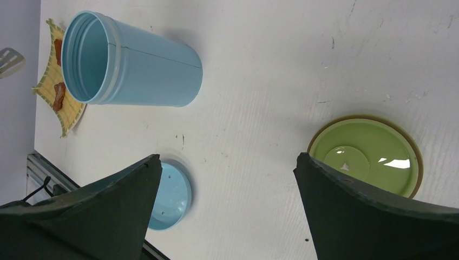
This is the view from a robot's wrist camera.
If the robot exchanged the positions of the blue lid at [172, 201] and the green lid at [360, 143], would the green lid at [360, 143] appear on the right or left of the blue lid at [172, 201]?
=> Left
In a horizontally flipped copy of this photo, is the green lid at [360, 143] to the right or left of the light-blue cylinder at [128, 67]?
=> Left
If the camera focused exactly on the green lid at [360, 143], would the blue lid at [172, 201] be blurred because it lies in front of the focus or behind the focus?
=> Behind the focus
